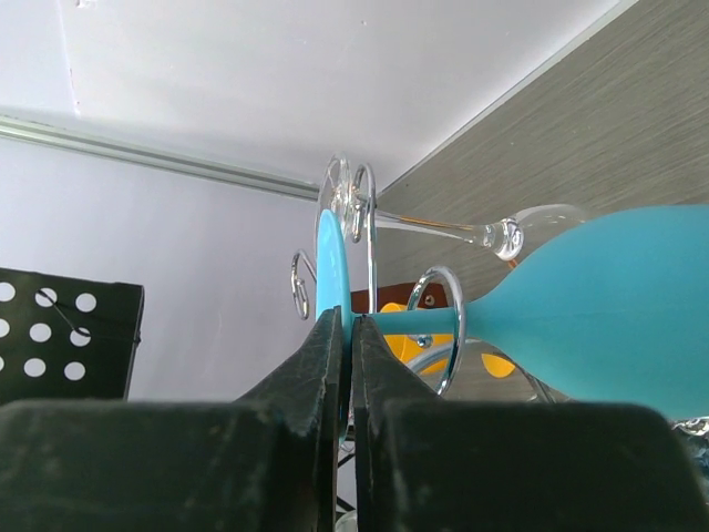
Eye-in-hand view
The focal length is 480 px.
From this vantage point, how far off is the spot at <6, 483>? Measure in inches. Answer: Around 1.2 in
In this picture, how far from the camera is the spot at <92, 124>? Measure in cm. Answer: Around 85.1 cm
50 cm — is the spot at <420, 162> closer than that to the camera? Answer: Nope
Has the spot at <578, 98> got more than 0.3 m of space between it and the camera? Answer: Yep
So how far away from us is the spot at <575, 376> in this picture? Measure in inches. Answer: Around 5.8 in
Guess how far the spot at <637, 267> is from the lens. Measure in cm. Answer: Around 14.2 cm
